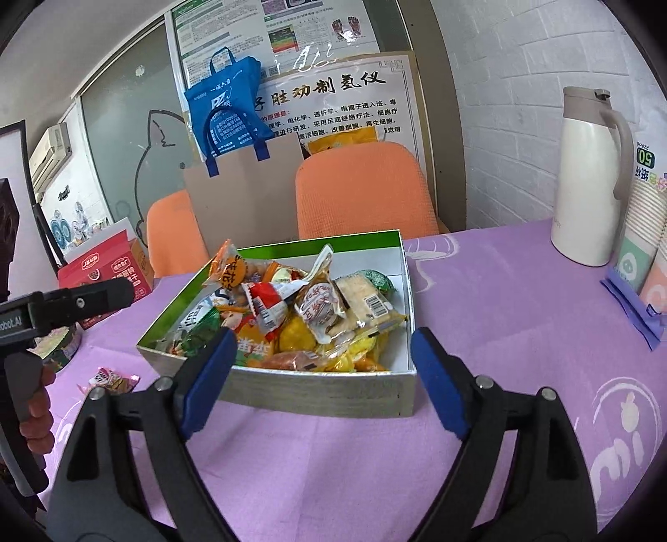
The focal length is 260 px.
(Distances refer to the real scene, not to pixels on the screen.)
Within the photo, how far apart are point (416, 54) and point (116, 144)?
1526 mm

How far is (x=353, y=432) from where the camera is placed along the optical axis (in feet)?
0.56

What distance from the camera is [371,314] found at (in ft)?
0.67

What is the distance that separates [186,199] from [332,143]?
593mm

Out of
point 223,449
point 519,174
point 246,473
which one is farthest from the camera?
point 519,174

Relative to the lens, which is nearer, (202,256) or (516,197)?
(516,197)

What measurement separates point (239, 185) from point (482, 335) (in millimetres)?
764

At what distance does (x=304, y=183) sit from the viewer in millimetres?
661

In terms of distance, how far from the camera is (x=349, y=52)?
0.69 metres

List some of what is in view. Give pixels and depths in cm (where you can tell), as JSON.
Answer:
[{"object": "red-and-white packet", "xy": [267, 302], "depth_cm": 23.3}, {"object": "snack box", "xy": [317, 394], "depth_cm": 16.9}, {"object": "thermos jug", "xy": [588, 183]}, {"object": "tablecloth", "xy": [479, 317], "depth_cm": 23.6}]

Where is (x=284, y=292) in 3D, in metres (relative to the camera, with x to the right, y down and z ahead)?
(-0.036, 0.028, 0.243)

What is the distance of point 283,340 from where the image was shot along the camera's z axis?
0.760ft

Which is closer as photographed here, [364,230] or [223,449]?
[223,449]

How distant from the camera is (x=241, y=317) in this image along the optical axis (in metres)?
0.24

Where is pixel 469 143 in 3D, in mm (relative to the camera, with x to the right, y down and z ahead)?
(541, -436, 753)

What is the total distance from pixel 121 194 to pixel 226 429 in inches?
60.73

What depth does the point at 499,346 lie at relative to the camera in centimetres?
19.6

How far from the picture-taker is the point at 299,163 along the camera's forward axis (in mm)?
737
